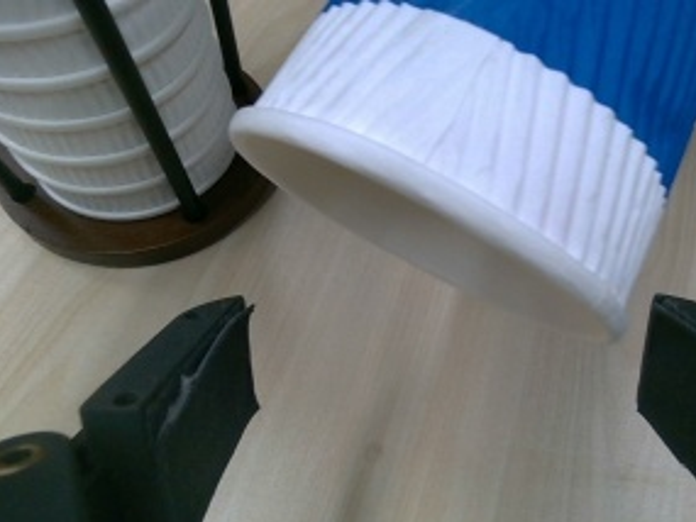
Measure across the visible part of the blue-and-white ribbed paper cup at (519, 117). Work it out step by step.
True span ≈ 5.8 cm
Edges: (302, 38), (674, 173)
Apparent span = sqrt((674 - 302)^2 + (173 - 38)^2) = 396 px
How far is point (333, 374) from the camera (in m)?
0.184
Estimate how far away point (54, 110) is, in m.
0.146
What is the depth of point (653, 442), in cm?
18.0
